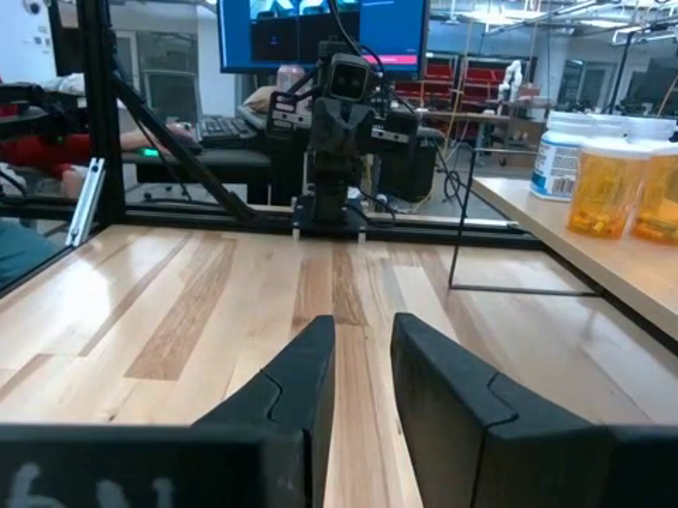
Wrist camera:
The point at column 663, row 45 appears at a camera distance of 4096 millimetres.
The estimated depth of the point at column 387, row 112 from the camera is 569 millimetres.
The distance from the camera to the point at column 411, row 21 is 1044 millimetres.
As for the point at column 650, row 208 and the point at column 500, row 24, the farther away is the point at column 500, row 24.
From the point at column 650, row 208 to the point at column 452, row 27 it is 4559 millimetres.
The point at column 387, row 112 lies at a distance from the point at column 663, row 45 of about 4778 millimetres.
